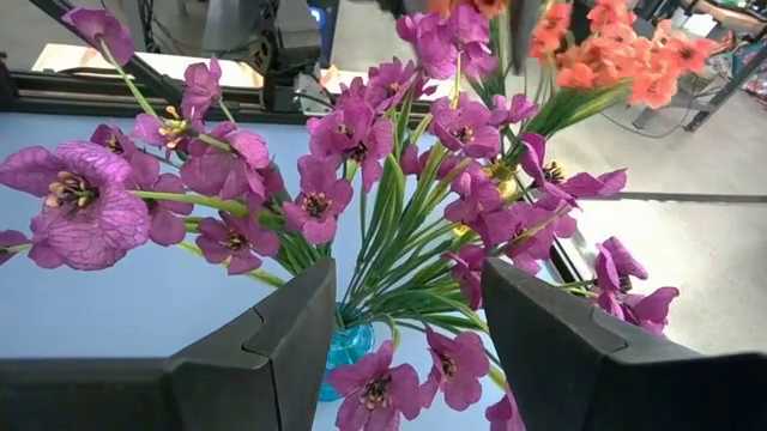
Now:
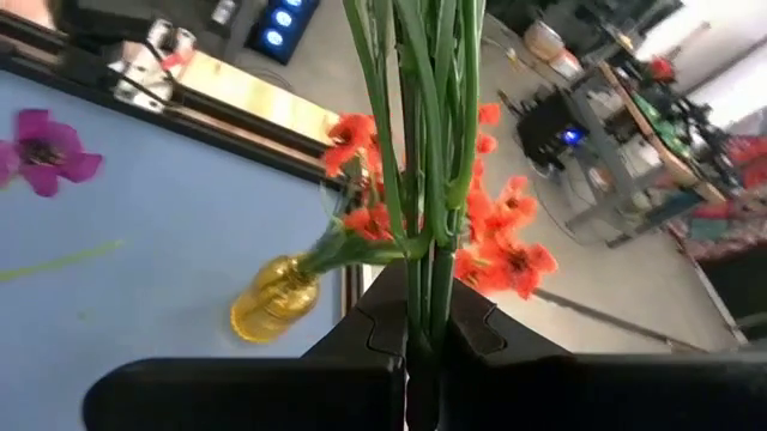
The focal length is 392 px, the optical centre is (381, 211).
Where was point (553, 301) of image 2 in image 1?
[651, 198]
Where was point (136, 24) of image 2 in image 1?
[312, 53]
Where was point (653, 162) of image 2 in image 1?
[706, 29]
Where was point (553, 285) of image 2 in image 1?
[643, 185]
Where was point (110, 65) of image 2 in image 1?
[297, 91]
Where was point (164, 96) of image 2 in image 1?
[329, 102]
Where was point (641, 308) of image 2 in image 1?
[746, 178]
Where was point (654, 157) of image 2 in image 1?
[707, 22]
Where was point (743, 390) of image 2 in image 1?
on the gripper
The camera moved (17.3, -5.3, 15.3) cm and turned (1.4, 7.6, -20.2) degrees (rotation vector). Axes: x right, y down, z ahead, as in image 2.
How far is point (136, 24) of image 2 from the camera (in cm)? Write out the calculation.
In image 1: (312, 53)
Lens distortion: small
Without the rotation = (312, 53) rotated by (-1.4, -7.6, 20.2) degrees = (318, 37)
Disparity in x = 318 - 136 = 182 px
Pixels from centre = 318 - 381 = -63 px
Depth = (focal length · move right - pixels from centre · move ahead) / disparity = (392 · 17.3 - (-63) · 15.3) / 182 = (6781.6 - (-963.9)) / 182 = 7745.5 / 182 = 42.6 cm
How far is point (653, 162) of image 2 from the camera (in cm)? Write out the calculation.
In image 1: (706, 29)
Lens distortion: small
Without the rotation = (706, 29) rotated by (-1.4, -7.6, 20.2) degrees = (661, 159)
Disparity in x = 661 - 653 = 8 px, too small to triangulate
Depth by eye ≈ 278.0 cm
